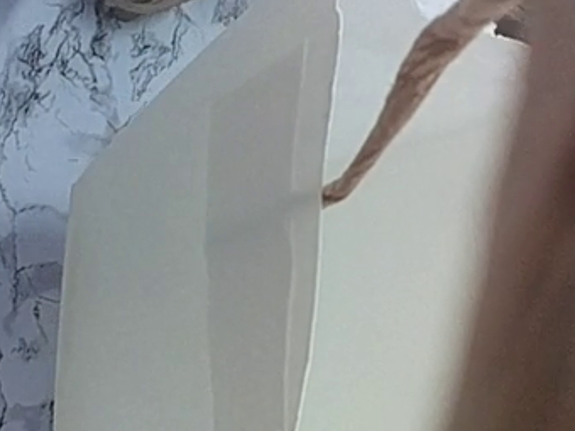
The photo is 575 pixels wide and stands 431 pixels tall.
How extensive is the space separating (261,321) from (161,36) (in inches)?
16.13

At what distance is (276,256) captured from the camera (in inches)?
4.07

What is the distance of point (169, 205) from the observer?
143mm

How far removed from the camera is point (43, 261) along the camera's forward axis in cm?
36.0

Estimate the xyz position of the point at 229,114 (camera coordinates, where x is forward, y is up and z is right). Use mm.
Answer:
(130, 23, -13)

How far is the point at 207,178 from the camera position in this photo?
5.16 inches

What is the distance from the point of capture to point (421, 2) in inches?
5.18

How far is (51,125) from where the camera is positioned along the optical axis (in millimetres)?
392

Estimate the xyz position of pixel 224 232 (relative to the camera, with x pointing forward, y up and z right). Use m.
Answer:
(0.120, -0.004, -0.013)

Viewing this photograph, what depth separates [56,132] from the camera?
1.286 feet

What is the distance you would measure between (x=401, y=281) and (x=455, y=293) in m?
0.019

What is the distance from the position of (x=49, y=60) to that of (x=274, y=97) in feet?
1.169

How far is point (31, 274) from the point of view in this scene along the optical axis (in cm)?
35.3

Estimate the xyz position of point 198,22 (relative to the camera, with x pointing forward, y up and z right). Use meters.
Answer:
(0.483, 0.170, -0.079)

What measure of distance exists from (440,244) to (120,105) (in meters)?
0.325

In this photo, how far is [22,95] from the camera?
38.8 cm

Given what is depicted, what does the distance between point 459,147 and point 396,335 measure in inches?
2.31
